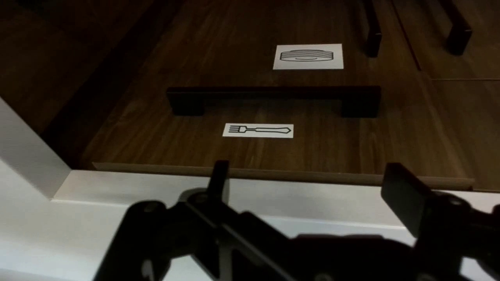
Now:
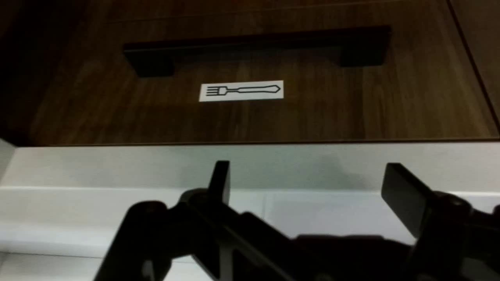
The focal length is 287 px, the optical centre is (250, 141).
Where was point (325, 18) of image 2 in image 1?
[330, 80]
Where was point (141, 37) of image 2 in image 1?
[179, 85]
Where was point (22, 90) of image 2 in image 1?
[78, 118]
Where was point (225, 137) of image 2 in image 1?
[242, 165]
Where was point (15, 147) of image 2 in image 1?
[64, 163]
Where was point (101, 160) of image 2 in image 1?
[136, 177]
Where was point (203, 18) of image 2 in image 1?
[231, 74]
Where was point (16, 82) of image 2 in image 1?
[74, 112]
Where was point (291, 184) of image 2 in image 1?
[295, 205]
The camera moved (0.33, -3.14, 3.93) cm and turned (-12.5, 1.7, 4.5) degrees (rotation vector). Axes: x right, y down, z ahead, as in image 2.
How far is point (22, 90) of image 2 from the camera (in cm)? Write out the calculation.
In image 1: (78, 118)
Lens distortion: small
Corrected for the turn = (78, 118) rotated by (12.5, -1.7, -4.5) degrees = (55, 67)
Disparity in x = 55 - 22 = 33 px
Pixels from centre = 55 - 250 = -195 px
Depth = (focal length * move right - pixels from centre * move ahead) / disparity = (287 * 0.33 - (-195) * 3.93) / 33 = (94.71 - (-766.35)) / 33 = 861.06 / 33 = 26.1 cm
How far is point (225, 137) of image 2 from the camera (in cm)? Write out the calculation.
In image 1: (242, 165)
Lens distortion: small
Corrected for the turn = (242, 165) rotated by (12.5, -1.7, -4.5) degrees = (233, 103)
Disparity in y = 103 - 137 = -34 px
Pixels from centre = 103 - 141 = -38 px
Depth = (focal length * move down - pixels from centre * move ahead) / disparity = (287 * (-3.14) - (-38) * 3.93) / (-34) = (-901.18 - (-149.34)) / (-34) = -751.84 / (-34) = 22.1 cm
